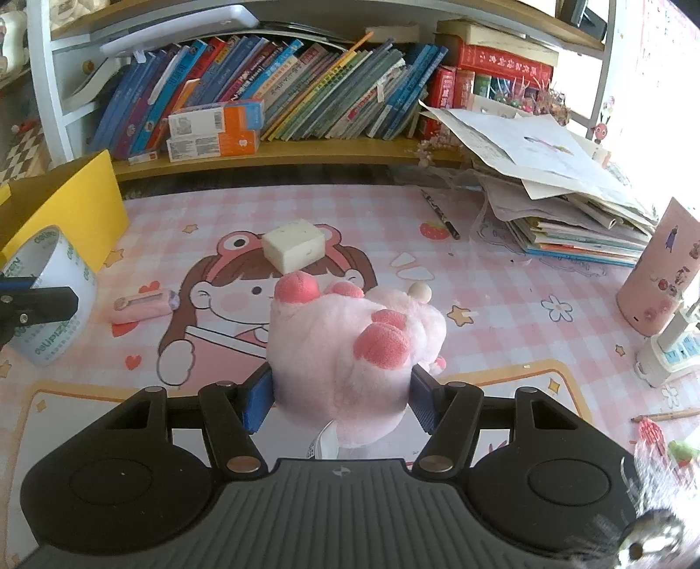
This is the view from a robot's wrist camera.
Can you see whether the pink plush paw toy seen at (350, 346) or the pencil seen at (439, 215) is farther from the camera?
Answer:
The pencil.
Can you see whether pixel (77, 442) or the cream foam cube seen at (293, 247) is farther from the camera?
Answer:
The cream foam cube seen at (293, 247).
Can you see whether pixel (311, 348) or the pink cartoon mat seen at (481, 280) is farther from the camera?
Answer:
The pink cartoon mat seen at (481, 280).
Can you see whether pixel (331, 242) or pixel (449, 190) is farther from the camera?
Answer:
Pixel (449, 190).
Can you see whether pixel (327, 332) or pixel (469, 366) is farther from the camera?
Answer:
Pixel (469, 366).
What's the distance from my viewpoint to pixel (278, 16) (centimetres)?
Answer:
45.1 cm.
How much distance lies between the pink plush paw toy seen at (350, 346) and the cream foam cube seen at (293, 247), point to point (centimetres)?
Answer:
20.0 cm.
